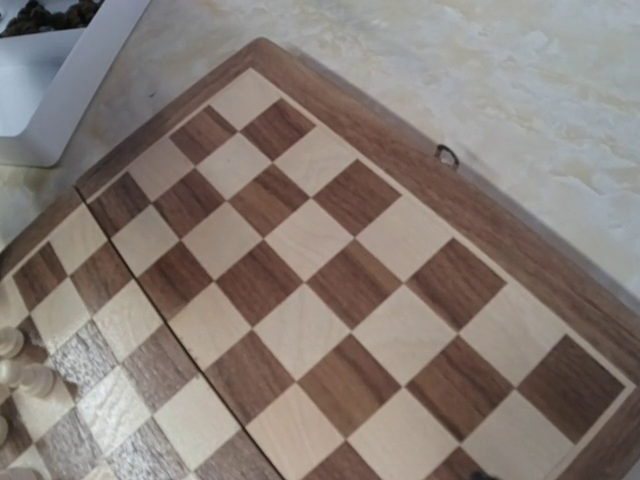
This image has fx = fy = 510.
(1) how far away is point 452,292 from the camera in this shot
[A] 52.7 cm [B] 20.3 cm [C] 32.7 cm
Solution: B
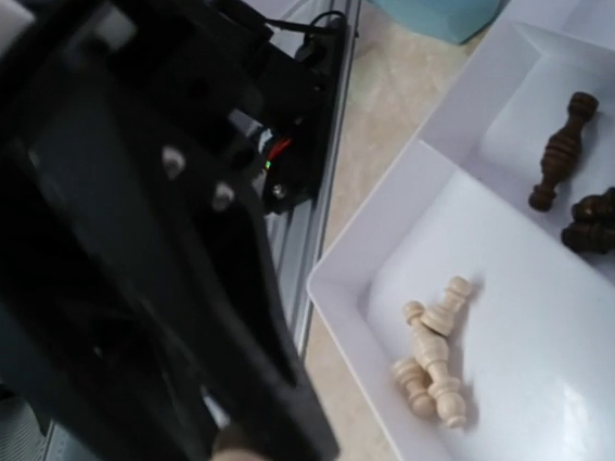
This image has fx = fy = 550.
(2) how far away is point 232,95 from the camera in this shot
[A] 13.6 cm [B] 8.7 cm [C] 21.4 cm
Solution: A
